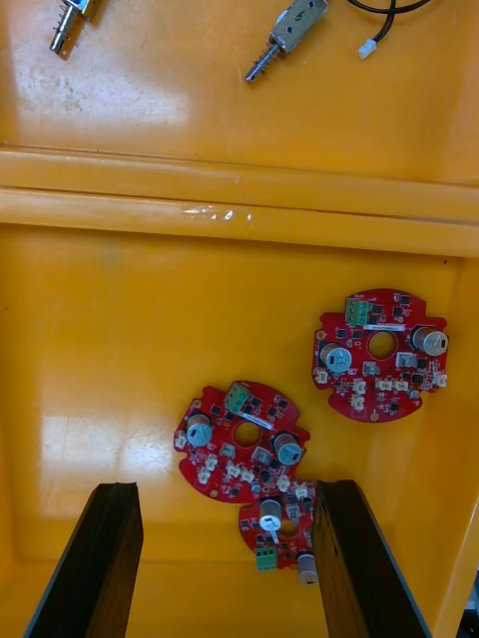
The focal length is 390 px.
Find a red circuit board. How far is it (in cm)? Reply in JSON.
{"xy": [394, 386], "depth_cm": 25.9}
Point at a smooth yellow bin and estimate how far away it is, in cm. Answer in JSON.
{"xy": [147, 222], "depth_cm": 17.5}
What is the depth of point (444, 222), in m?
0.180
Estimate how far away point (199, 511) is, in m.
0.304
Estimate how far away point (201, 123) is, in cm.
22.2
